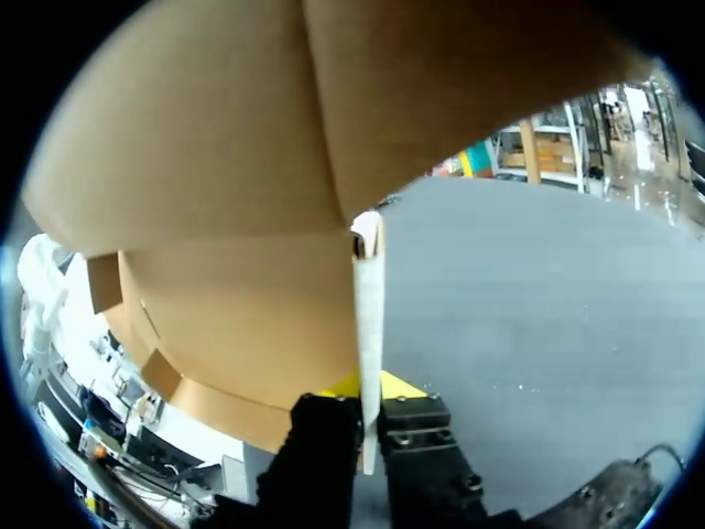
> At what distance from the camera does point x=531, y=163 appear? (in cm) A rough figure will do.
162 centimeters
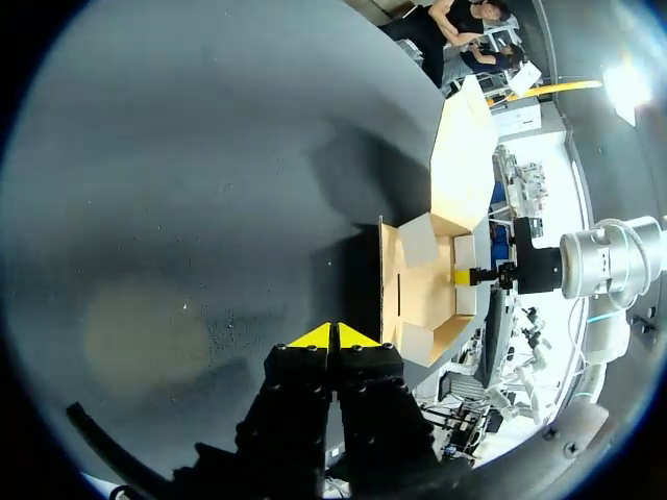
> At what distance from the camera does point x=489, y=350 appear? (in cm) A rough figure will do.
100 centimeters
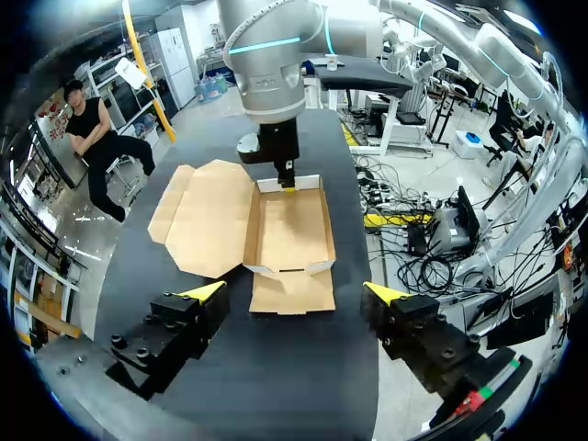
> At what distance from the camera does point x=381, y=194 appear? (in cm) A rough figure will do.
133 centimeters
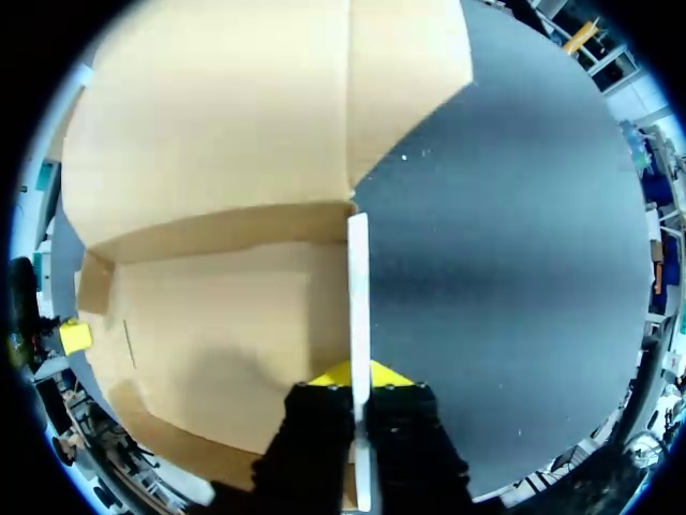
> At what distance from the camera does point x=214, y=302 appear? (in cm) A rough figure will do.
10 centimeters
